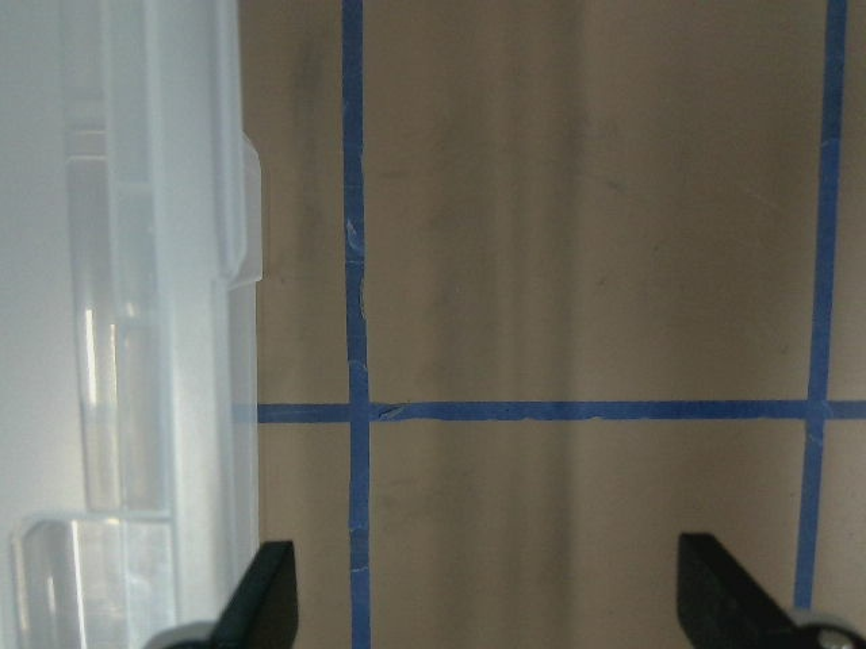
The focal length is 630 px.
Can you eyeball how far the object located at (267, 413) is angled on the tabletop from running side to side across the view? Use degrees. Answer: 0 deg.
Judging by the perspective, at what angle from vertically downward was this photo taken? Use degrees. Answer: 6 deg.
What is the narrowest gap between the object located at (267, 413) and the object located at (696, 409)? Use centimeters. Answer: 1.2 centimetres.
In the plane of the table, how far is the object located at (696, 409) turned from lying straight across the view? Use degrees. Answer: 0 deg.
